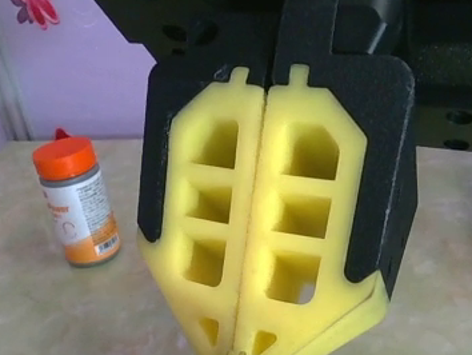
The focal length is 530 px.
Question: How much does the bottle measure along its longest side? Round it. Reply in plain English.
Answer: Roughly 12 cm at its longest.

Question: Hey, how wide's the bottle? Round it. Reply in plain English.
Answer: That'd be about 5 cm.

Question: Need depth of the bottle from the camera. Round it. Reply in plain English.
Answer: It's 43 cm away.

